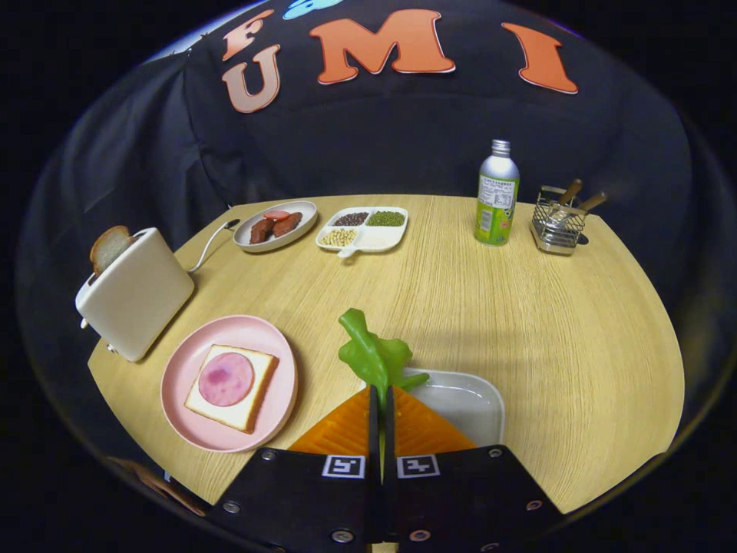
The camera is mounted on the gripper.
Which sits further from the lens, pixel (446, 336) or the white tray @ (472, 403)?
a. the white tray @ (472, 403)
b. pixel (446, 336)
b
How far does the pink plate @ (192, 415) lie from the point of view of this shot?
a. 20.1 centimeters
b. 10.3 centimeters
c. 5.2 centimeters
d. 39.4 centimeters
a
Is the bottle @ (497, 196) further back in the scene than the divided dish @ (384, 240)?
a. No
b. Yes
a
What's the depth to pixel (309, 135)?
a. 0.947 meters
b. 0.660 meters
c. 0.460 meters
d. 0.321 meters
b
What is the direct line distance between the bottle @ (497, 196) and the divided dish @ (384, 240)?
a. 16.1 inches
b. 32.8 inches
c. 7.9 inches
c
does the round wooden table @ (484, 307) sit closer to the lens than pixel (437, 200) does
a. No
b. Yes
b
